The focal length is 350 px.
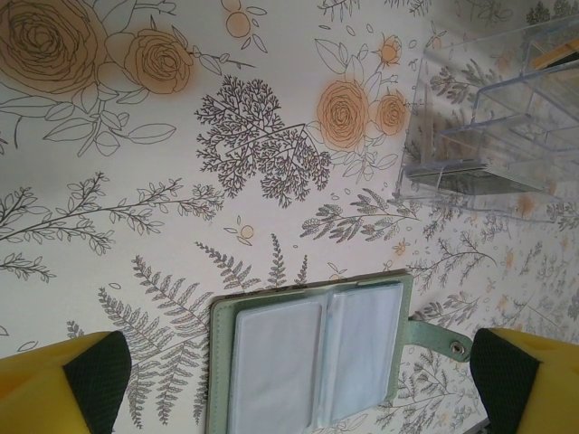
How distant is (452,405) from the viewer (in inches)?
13.84

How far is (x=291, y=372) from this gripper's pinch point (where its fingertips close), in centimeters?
13.3

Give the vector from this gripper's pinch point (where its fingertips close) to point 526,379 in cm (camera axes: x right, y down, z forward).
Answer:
(4.7, 0.0, -2.0)

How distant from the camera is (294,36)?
18.4 cm

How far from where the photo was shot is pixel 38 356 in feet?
0.25

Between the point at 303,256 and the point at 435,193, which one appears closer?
the point at 303,256

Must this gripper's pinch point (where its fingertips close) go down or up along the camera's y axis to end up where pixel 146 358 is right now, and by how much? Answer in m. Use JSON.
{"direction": "down", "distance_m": 0.035}

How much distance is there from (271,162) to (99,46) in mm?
92

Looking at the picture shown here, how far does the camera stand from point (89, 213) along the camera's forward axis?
0.482ft

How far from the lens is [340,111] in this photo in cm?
20.9

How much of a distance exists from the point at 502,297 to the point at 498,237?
7.2cm

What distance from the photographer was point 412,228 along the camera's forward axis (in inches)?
10.48

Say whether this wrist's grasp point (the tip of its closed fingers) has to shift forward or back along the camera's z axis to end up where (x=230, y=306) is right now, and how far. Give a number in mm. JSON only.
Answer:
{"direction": "forward", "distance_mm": 95}

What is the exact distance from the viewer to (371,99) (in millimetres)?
221

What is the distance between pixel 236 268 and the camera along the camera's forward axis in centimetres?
19.0

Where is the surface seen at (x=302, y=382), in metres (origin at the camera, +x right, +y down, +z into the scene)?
(0.006, 0.103, 0.219)

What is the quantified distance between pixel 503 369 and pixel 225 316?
137 millimetres

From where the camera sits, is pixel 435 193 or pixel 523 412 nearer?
pixel 523 412

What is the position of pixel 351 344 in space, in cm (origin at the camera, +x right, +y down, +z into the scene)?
(4.0, 8.6, 23.8)

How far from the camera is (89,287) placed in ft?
0.50

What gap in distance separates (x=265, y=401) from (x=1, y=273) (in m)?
0.15

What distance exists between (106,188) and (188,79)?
6.1 centimetres

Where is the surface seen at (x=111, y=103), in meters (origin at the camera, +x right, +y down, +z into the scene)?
(-0.075, -0.047, 0.144)

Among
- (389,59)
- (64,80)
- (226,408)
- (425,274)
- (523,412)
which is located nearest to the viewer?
(523,412)

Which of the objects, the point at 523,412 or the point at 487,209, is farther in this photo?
the point at 487,209

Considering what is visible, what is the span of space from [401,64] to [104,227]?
20.1 cm

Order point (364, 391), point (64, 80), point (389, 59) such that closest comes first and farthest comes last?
point (64, 80)
point (389, 59)
point (364, 391)
